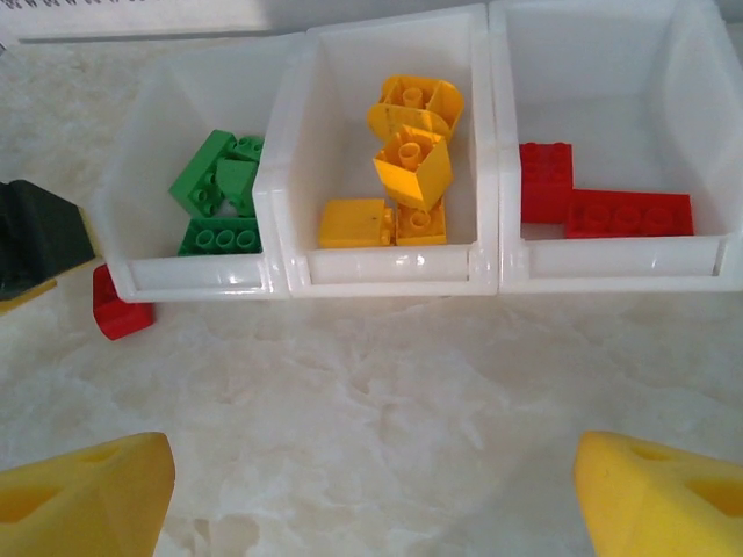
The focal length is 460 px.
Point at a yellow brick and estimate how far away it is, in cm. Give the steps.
Position in the image: (413, 167)
Opposite edges: (391, 198), (440, 135)
Size in pixels = √((440 - 391)² + (198 - 135)²) = 80 px
Actual size ≈ 4.9 cm
Distance = focal length × actual size / size in pixels = 460 × 4.9 / 80 = 28.2 cm
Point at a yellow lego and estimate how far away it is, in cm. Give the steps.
Position in the image: (354, 223)
Opposite edges: (321, 224), (394, 221)
Size in pixels = √((394 - 321)² + (224 - 221)²) = 73 px
Actual size ≈ 4.6 cm
Distance = focal length × actual size / size in pixels = 460 × 4.6 / 73 = 29.0 cm
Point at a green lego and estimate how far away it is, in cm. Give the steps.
Position in the image: (194, 190)
Opposite edges: (186, 210), (235, 141)
Size in pixels = √((235 - 186)² + (210 - 141)²) = 85 px
Actual size ≈ 6.4 cm
Distance = focal length × actual size / size in pixels = 460 × 6.4 / 85 = 34.6 cm
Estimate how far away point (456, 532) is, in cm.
22.5
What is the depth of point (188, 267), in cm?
28.0
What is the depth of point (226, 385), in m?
0.288
